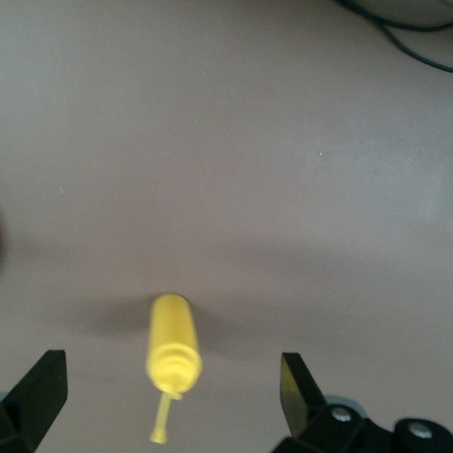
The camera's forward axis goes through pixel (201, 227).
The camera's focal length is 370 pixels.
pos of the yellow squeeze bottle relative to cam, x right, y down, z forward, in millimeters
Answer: (-25, 117, 325)
